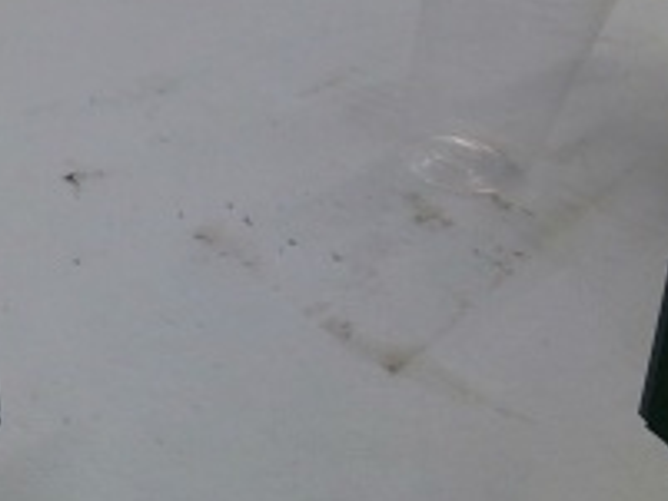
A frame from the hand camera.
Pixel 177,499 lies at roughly 0.14 meters from the camera.
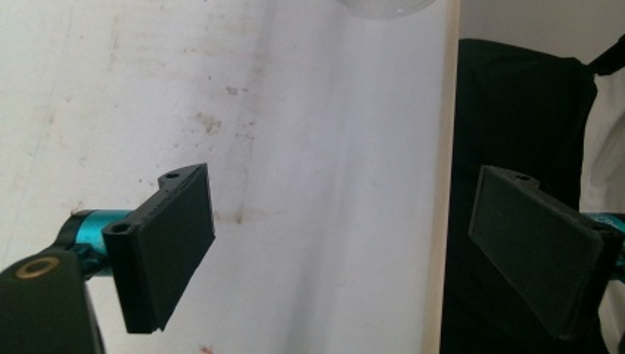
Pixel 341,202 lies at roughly 0.24 meters from the camera.
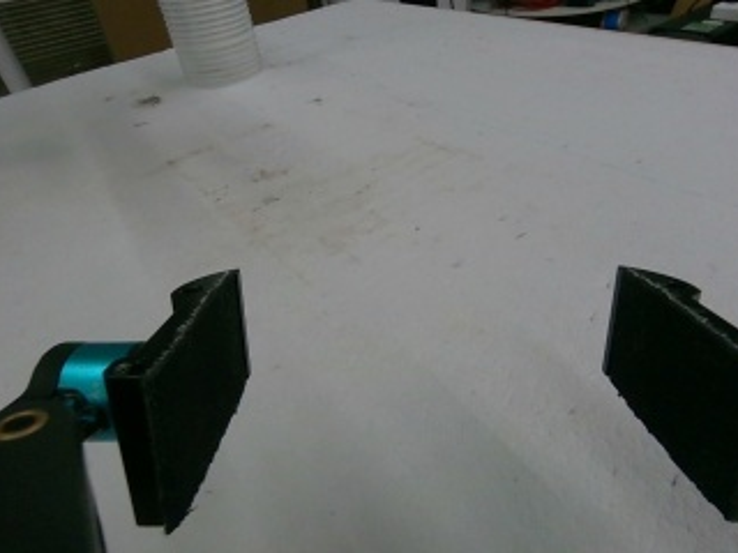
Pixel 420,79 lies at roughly 0.38 meters from the camera.
